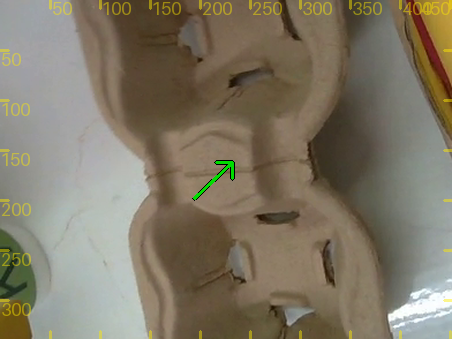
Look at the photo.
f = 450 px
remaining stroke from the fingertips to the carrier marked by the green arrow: 3.0 inches
